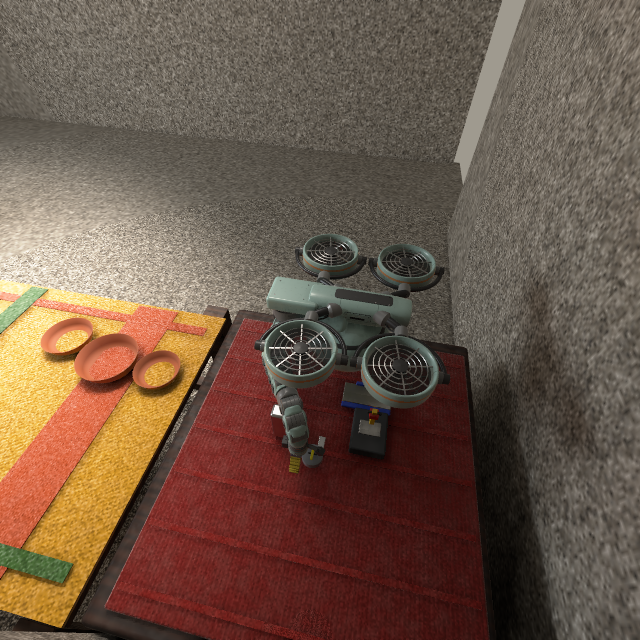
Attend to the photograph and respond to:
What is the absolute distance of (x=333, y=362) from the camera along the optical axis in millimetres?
1095

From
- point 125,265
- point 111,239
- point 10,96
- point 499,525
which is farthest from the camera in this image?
point 10,96

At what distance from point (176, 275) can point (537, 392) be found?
2.988 metres

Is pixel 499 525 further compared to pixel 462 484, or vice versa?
pixel 499 525

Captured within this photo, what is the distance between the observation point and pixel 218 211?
405.0cm

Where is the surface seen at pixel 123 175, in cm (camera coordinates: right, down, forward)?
(-258.6, -190.2, 459.6)

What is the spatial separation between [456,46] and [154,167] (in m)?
4.081

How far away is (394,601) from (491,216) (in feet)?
7.463

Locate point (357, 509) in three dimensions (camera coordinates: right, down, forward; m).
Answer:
(0.133, 0.672, 1.238)

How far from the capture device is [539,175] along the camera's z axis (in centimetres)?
175.5

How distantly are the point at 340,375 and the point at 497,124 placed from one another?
2.360m

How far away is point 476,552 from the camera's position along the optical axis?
1163 mm

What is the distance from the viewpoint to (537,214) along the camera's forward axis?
1703mm

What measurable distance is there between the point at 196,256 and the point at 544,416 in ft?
10.338

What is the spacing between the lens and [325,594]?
108.0 cm

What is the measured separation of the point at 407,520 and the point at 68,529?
1135 millimetres

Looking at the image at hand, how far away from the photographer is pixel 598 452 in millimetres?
1035

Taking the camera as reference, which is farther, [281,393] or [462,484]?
[462,484]

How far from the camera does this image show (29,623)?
1.040 metres

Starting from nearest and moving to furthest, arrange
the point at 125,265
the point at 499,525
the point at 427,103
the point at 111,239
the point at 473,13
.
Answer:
the point at 499,525 < the point at 125,265 < the point at 111,239 < the point at 473,13 < the point at 427,103

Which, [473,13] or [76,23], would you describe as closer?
[473,13]

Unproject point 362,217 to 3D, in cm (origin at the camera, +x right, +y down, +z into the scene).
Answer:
(49.1, -118.3, 403.0)

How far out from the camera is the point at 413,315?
2994 mm
